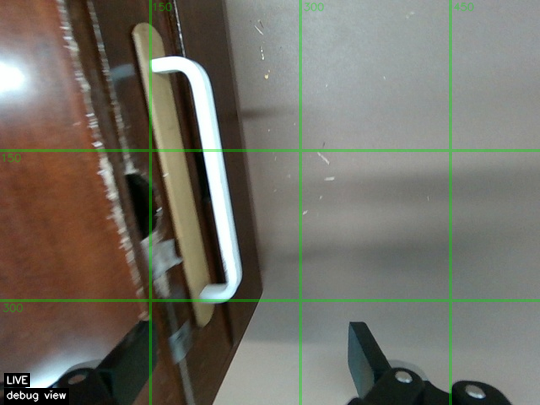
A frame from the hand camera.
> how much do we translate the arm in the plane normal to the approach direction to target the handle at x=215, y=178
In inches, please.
1.0 left and 3.0 up
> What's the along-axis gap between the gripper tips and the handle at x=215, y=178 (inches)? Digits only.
1.7
